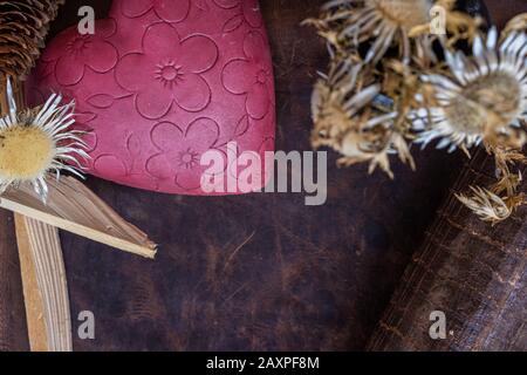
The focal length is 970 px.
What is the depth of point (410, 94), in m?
0.341
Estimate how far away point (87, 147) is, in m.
0.435
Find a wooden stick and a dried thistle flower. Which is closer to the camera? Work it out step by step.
Wooden stick: pixel (43, 286), depth ≈ 49.4 cm
Dried thistle flower: pixel (355, 120), depth ≈ 34.6 cm
Compare the depths: 34.6 < 49.4
Closer to the camera: dried thistle flower
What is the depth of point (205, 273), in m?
0.521
